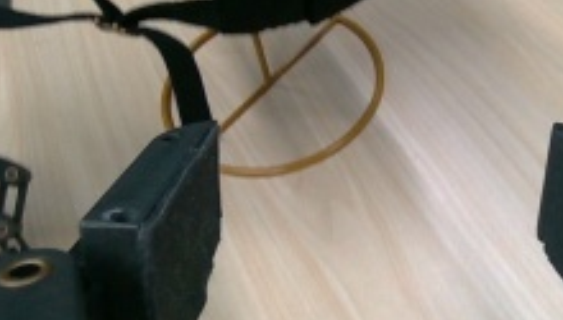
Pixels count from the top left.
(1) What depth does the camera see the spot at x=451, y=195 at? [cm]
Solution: 31.9cm.
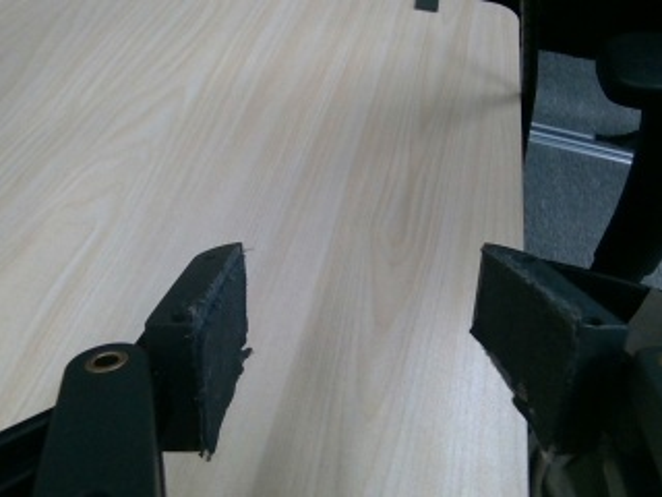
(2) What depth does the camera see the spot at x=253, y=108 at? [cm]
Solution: 30.7cm.
